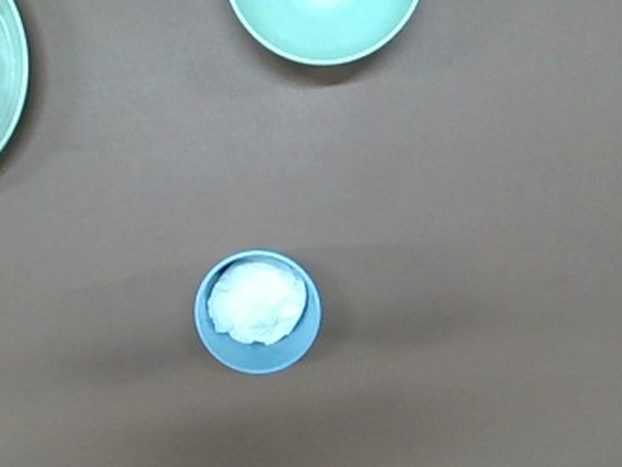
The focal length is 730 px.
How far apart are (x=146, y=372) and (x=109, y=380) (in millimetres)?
30

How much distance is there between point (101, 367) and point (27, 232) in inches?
4.61

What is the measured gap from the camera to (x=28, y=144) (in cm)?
53.2

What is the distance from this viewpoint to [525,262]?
559 mm

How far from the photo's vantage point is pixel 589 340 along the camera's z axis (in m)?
0.566

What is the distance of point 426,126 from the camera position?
21.55 inches

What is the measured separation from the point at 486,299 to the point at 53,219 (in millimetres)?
334

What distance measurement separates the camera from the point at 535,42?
0.547 metres

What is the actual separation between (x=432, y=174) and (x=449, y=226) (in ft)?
0.136

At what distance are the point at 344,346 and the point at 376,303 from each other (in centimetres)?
4.1

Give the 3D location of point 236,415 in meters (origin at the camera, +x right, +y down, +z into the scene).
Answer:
(-0.059, 0.143, 0.556)

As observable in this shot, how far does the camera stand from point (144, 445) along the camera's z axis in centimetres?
55.3

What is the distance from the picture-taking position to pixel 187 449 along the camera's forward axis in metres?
0.555

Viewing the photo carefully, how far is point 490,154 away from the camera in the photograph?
1.809 feet

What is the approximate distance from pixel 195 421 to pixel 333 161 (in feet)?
0.744

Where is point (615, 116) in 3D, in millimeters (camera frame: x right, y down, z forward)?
(225, -85, 554)

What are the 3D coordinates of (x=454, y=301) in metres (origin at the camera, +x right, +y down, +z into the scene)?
(0.109, 0.053, 0.558)

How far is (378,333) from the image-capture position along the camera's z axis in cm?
55.7
